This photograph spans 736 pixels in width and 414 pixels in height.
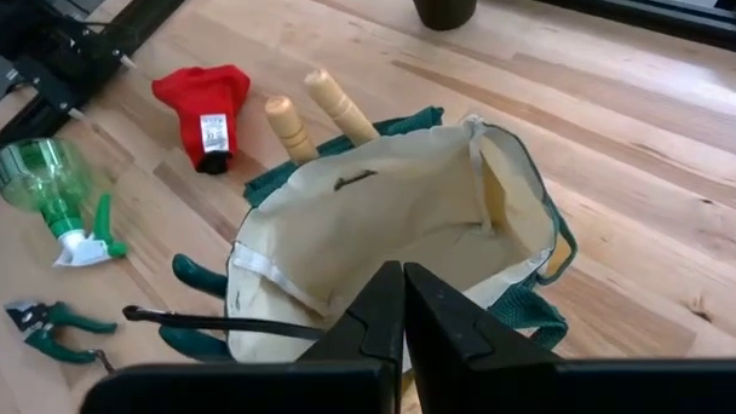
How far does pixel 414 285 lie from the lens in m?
0.088

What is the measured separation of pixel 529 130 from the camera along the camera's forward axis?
0.368 m

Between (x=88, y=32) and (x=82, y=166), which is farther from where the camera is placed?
(x=88, y=32)

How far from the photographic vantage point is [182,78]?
444 mm

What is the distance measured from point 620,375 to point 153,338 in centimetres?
44.8

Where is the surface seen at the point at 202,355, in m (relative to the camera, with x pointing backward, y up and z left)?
(-0.207, -0.079, 0.088)

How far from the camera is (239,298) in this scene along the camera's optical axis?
224 mm

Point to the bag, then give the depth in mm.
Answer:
(386, 219), 312 mm

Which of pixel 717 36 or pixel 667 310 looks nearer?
pixel 667 310

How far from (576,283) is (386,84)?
0.280 m

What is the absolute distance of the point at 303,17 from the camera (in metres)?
0.530

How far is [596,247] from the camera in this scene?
31.1cm

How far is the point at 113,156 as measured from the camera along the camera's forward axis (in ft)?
1.728

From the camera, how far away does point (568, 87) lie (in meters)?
0.375

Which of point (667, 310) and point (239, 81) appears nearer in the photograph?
point (667, 310)

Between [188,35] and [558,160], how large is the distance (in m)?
0.549

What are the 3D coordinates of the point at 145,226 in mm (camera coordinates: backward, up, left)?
(-458, -24, 260)

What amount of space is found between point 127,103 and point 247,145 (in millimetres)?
241
